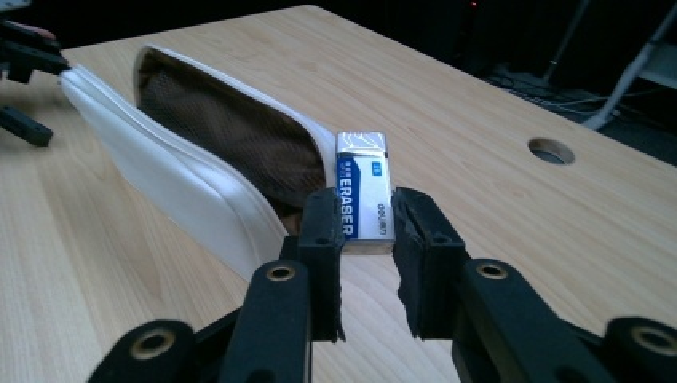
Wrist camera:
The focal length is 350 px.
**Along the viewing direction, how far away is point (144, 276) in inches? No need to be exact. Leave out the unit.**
9

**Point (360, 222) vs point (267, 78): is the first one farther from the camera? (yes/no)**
No.

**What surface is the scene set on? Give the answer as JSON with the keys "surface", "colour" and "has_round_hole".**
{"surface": "wood-grain tabletop", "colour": "light brown", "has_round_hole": true}

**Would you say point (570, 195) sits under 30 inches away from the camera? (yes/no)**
Yes.

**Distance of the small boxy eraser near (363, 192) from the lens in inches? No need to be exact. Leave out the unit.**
4

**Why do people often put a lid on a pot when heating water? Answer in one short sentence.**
A lid traps heat so the water boils sooner.

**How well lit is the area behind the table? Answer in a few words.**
Dark, mostly in shadow.

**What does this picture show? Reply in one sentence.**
A black robot gripper holds a boxy eraser in a blue and white wrapper, near an open white pouch that another black gripper at the left seems to be holding.

